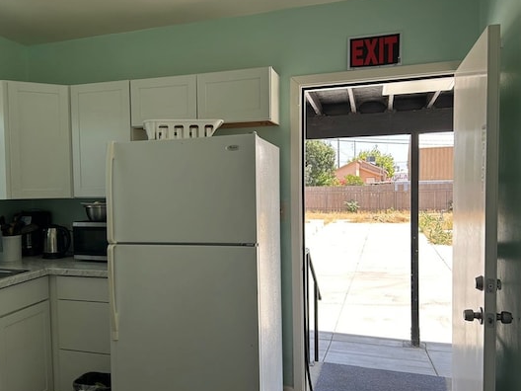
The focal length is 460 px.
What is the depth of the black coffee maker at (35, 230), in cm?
336.1
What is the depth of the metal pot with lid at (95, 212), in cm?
308.0
